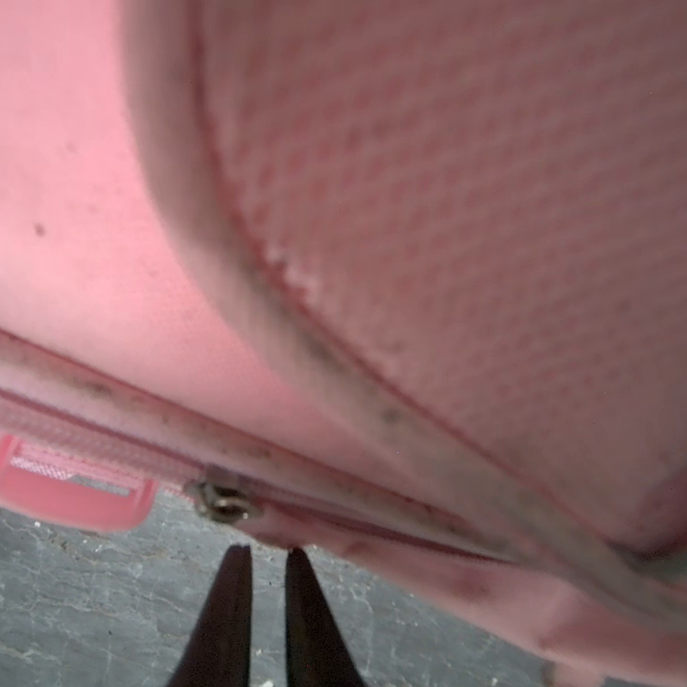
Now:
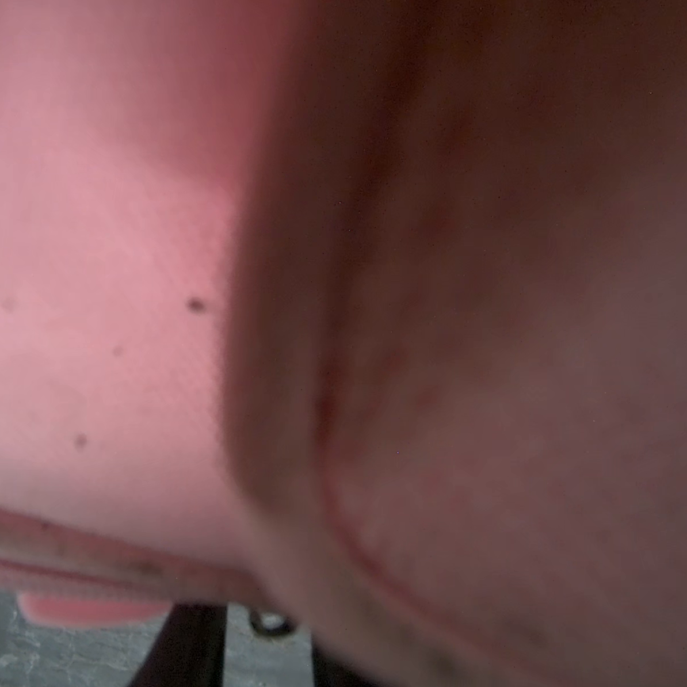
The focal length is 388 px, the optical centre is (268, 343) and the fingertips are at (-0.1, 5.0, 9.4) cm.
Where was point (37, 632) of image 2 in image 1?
[2, 573]
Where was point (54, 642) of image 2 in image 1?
[19, 583]
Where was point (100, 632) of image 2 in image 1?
[64, 571]
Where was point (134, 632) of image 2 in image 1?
[98, 571]
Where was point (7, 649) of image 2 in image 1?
out of view
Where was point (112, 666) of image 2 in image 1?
[75, 607]
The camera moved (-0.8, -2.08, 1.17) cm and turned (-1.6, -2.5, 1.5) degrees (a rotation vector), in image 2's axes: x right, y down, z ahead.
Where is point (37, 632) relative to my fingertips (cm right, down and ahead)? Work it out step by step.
Match in image 1: (2, 573)
Lens distortion: small
With the camera's turn undone = (2, 573) rotated by (1.6, 2.5, -1.5) degrees = (36, 559)
Shift in y = 559 - 632 = -73 px
Pixels from centre = 559 - 343 = 216 px
Depth = (focal length * move down - pixels from centre * move ahead) / shift = (388 * (-2.08) - 216 * 1.17) / (-73) = (-807.04 - 252.72) / (-73) = -1059.76 / (-73) = 14.5 cm
Right of the camera: about -8.7 cm
Down from the camera: about 10.1 cm
From the fingertips = (right, down, depth) - fingertips = (-8.7, 10.1, 14.5) - (-0.1, 5.0, 9.4) = (-8.6, 5.1, 5.1) cm
If I closed now, would that point be between the fingertips? no
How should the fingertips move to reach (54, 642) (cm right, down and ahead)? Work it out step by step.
Match in image 1: (19, 583)
Lens distortion: small
With the camera's turn undone = (19, 583) rotated by (1.6, 2.5, -1.5) degrees = (52, 568)
Shift in y = 568 - 642 = -74 px
Pixels from centre = 568 - 343 = 225 px
Depth = (focal length * move down - pixels from centre * move ahead) / shift = (388 * (-2.08) - 225 * 1.17) / (-74) = (-807.04 - 263.25) / (-74) = -1070.29 / (-74) = 14.5 cm
Right of the camera: about -8.0 cm
Down from the camera: about 10.5 cm
From the fingertips = (right, down, depth) - fingertips = (-8.0, 10.5, 14.5) - (-0.1, 5.0, 9.4) = (-7.9, 5.5, 5.1) cm
If I closed now, would that point be between the fingertips? no
